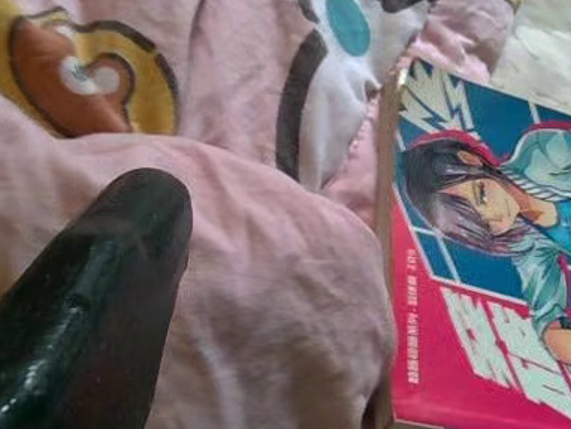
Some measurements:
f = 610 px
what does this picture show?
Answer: it shows an illustrated book lying on crumpled pink patterned fabric, with a dark rounded object poking in from the lower left.
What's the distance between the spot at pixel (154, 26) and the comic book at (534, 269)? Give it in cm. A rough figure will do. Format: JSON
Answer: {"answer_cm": 17}
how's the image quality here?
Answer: it's a bit soft and grainy, with fairly dim lighting.
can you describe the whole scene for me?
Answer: a comic-style book with a pink, red and blue cover lies on the right, on top of rumpled pink fabric with cartoon-like patterns. the cover shows a drawn character with dark hair and a light teal jacket. a shiny dark rounded shape, probably part of the gripper, sticks in from the lower left.
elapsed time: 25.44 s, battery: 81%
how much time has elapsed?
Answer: 25.44 s have elapsed.
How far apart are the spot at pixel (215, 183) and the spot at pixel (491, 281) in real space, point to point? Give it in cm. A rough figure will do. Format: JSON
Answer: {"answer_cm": 12}
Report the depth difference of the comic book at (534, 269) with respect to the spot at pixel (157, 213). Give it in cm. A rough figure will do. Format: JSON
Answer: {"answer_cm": 14}
